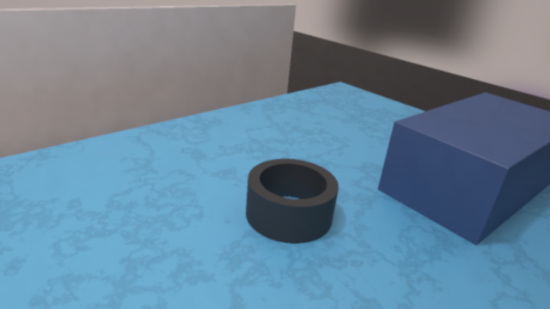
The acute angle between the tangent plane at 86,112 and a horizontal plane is 90 deg.
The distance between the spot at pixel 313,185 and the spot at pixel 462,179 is 166 mm.
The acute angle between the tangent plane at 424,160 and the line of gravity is 0 deg.
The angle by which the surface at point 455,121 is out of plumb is 90 deg.
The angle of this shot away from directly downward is 63 deg.
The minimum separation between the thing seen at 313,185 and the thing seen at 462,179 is 91 mm.
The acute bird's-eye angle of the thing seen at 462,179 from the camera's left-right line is 40 deg.
